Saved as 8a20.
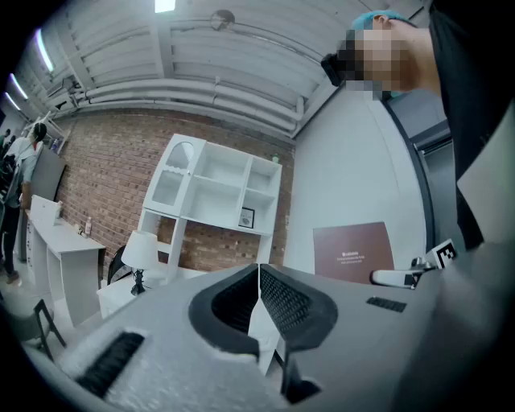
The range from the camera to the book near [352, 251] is 196 mm.
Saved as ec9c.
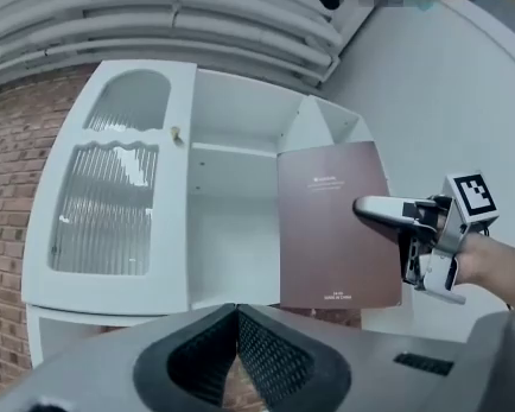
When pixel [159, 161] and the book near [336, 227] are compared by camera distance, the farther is pixel [159, 161].
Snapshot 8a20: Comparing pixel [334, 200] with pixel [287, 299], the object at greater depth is pixel [334, 200].
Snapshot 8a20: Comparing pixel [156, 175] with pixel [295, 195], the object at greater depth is pixel [295, 195].
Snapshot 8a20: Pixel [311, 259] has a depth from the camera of 904 mm.
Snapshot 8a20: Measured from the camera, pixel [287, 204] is 1373 mm away.
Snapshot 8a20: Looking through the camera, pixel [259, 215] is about 1163 mm away.
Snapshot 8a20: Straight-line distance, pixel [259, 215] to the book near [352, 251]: 982 mm.
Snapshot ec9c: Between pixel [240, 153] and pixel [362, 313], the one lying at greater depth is pixel [362, 313].
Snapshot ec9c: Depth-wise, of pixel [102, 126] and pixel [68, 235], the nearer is pixel [68, 235].
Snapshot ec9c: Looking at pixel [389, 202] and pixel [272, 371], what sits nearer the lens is pixel [272, 371].
